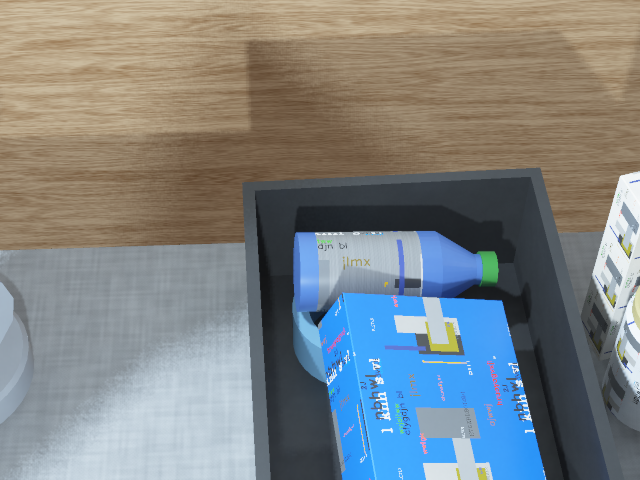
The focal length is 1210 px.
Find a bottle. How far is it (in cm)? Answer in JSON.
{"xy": [384, 266], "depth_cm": 98.9}
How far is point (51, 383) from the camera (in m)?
1.048
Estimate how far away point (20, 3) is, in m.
1.329
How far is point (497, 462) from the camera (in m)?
0.909
